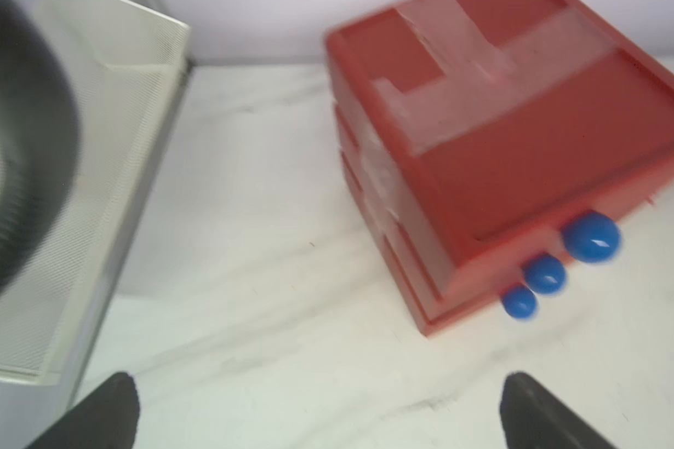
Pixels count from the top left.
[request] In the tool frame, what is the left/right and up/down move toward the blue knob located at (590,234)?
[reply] 15.5 centimeters to the right and 3.4 centimeters down
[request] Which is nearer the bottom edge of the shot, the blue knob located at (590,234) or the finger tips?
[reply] the finger tips
